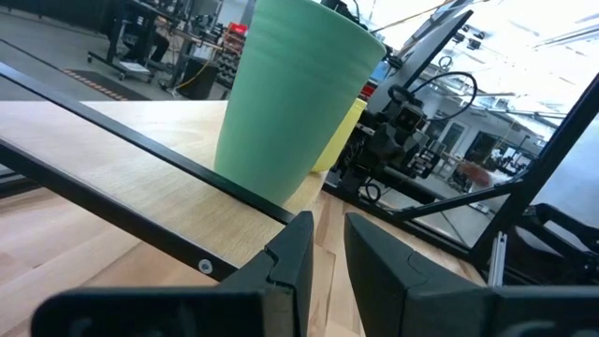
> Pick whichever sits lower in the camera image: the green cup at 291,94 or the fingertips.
the fingertips
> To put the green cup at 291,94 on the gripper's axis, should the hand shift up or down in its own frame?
up
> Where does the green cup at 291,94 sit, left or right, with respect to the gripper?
left
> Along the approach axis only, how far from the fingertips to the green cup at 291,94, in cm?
approx. 8.4 centimeters
